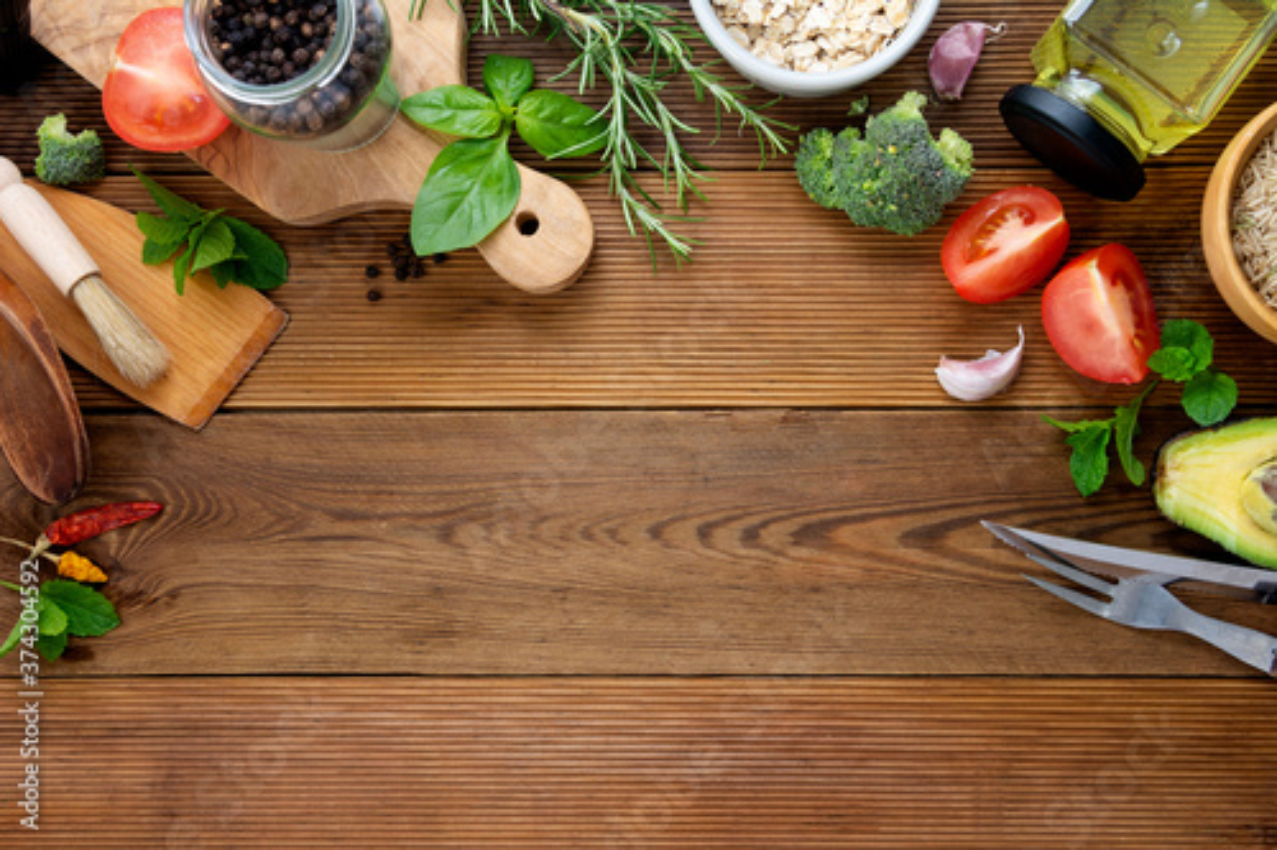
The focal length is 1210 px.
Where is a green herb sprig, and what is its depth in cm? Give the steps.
Position in the image: (486, 149)
Endpoints: (412, 243), (542, 90)
Size in pixels = √((542 − 412)² + (243 − 90)²) = 201 px
Actual size ≈ 8.1 cm
Depth = focal length × actual size / size in pixels = 1210 × 8.1 / 201 = 48.8 cm
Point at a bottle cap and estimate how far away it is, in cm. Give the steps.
Position in the image: (1071, 144)
Endpoints: (1004, 95), (1137, 192)
Size in pixels = √((1137 − 1004)² + (192 − 95)²) = 165 px
Actual size ≈ 6.5 cm
Depth = focal length × actual size / size in pixels = 1210 × 6.5 / 165 = 47.7 cm
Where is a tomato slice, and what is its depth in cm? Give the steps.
Position in the image: (159, 88)
Endpoints: (139, 16), (177, 149)
Size in pixels = √((177 − 139)² + (149 − 16)²) = 138 px
Actual size ≈ 5.4 cm
Depth = focal length × actual size / size in pixels = 1210 × 5.4 / 138 = 47.3 cm
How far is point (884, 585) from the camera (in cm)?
51.5
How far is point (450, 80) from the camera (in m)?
0.49
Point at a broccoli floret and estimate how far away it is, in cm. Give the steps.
Position in the image: (887, 169)
Endpoints: (795, 169), (971, 167)
Size in pixels = √((971 − 795)² + (169 − 167)²) = 176 px
Actual size ≈ 7.0 cm
Depth = focal length × actual size / size in pixels = 1210 × 7.0 / 176 = 48.1 cm
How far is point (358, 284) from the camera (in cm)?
52.2
